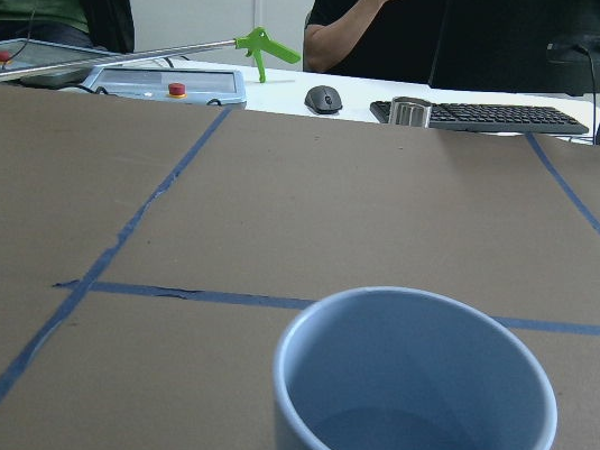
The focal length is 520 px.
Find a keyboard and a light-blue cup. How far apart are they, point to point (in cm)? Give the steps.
Keyboard: at (483, 117), depth ≈ 105.8 cm
Light-blue cup: at (415, 391), depth ≈ 19.0 cm
Offset in the image plane ≈ 37.8 cm
Depth offset = 105.8 - 19.0 = 86.8 cm
Straight-line distance = sqrt(offset in the image plane^2 + depth offset^2) = sqrt(37.8^2 + 86.8^2) = 94.7 cm
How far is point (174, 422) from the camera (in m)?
0.25
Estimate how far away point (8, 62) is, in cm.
101.6
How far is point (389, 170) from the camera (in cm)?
55.4
